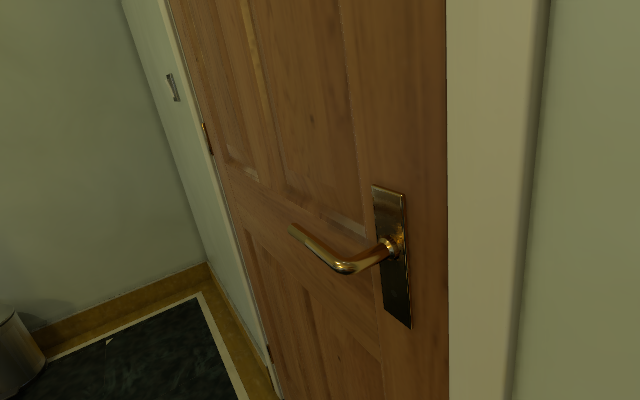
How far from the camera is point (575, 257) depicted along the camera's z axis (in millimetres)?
170

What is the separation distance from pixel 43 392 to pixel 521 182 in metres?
2.133

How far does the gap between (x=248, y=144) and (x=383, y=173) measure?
40.3cm

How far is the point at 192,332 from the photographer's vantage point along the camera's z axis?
1.728 metres

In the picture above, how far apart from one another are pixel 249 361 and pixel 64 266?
113.7cm

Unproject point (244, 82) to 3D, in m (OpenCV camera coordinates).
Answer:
(-0.120, -0.187, 0.519)

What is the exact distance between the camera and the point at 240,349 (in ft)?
5.143

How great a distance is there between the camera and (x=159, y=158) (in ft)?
6.057

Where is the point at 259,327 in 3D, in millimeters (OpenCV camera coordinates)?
(-214, 450, 1153)

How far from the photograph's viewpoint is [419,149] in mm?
246

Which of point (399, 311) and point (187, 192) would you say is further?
point (187, 192)

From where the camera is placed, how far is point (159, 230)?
1.945 meters

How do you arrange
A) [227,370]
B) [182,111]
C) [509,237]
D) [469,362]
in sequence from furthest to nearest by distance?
[227,370]
[182,111]
[469,362]
[509,237]

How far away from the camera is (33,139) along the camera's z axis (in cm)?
154.8

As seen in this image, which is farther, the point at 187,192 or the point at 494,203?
the point at 187,192

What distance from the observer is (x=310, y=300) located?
2.078ft

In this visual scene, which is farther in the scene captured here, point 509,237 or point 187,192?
point 187,192

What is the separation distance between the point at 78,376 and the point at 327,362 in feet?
5.212

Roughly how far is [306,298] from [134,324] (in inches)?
66.39

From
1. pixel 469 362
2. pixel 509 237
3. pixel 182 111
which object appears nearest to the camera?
pixel 509 237

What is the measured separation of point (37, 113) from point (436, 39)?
6.402ft

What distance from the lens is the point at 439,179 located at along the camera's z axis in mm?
239

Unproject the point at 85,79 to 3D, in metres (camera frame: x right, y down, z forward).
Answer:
(-1.141, -0.587, 1.590)
